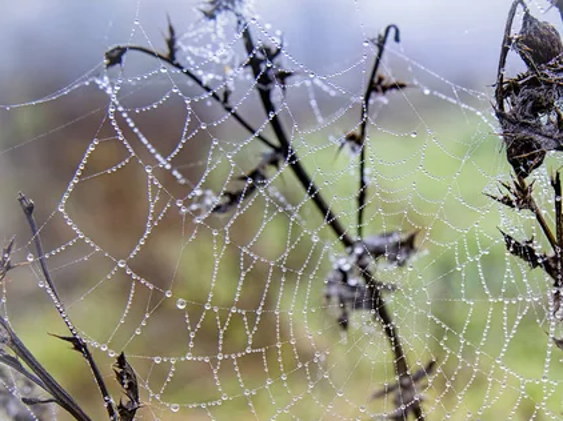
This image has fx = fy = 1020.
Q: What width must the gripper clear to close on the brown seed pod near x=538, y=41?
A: Roughly 15mm
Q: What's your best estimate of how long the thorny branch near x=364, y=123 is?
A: Roughly 92mm
